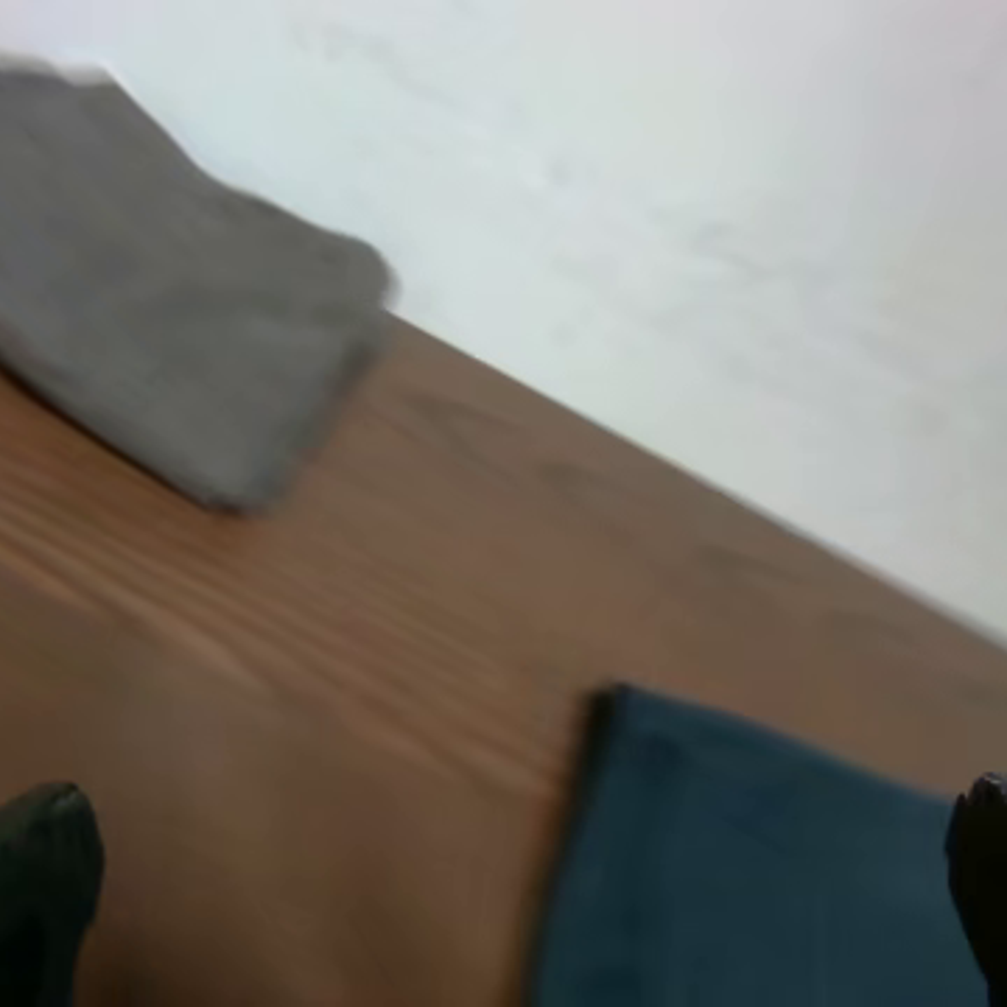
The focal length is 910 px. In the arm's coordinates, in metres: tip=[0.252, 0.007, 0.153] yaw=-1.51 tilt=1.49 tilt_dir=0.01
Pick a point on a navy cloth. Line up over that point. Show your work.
Navy cloth: at (753, 868)
Spot straight below the gripper: below the image
Offset right in the image ≈ 0.190 m
Offset up in the image ≈ 0.160 m
Image right, in the arm's axes = (cos(yaw), sin(yaw)) = (cos(-1.51), sin(-1.51)) = (0.061, -0.998)
Image up, in the arm's axes = (-sin(yaw), cos(yaw)) = (0.998, 0.061)
Move = offset right × image right + offset up × image up = 0.190 × (0.061, -0.998) + 0.160 × (0.998, 0.061) = (0.171, -0.180) m
Goal = tip + move = (0.252, 0.007) + (0.171, -0.180) = (0.423, -0.173) m
Length of the move = √(0.171² + (-0.180)²) = 0.248 m
Lined up before the move (within 0.02 m)? 0.248 ≥ 0.02, so no
